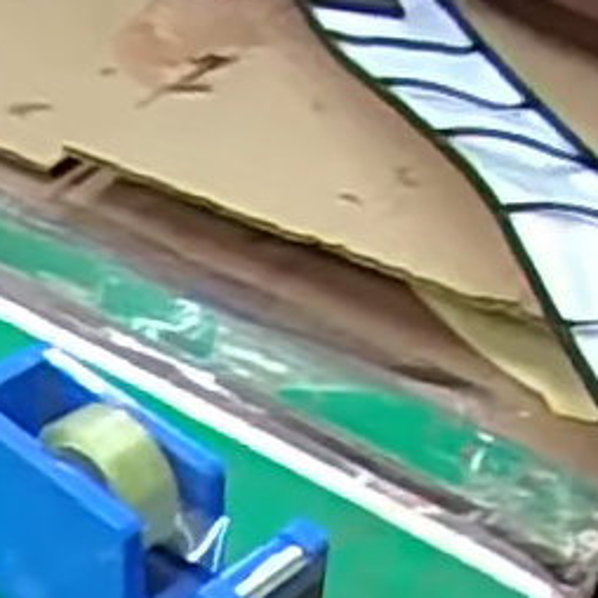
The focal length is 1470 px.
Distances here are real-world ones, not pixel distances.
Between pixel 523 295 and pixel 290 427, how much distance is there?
0.354 ft

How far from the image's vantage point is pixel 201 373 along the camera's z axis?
59.4 centimetres

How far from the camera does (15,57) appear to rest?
76.5cm

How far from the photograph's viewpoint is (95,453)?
1.478 feet

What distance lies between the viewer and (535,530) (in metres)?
0.536

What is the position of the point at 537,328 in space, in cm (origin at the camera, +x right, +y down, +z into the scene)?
(9.6, 1.2, 58.9)

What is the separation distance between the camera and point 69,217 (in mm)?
671

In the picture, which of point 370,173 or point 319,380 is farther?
point 370,173

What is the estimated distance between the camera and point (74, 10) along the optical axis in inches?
31.99

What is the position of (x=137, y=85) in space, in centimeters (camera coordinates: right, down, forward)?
(-7.9, -10.3, 73.5)

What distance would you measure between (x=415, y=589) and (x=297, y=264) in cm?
17.1

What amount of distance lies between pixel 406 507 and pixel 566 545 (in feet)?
0.201

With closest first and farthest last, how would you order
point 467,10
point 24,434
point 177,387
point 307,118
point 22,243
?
point 24,434 < point 177,387 < point 22,243 < point 307,118 < point 467,10

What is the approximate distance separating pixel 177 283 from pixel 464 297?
128 mm

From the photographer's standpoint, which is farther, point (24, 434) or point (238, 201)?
point (238, 201)

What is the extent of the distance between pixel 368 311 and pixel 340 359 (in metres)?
0.030

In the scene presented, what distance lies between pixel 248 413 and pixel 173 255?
103 mm

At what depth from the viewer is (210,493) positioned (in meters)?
0.445

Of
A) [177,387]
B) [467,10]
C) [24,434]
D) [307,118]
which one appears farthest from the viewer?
[467,10]

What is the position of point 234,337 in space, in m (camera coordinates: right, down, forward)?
(-0.027, 0.016, 0.608)

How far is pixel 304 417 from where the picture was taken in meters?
0.576

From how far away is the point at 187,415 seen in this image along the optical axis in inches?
22.80

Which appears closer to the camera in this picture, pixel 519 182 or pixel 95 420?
pixel 95 420
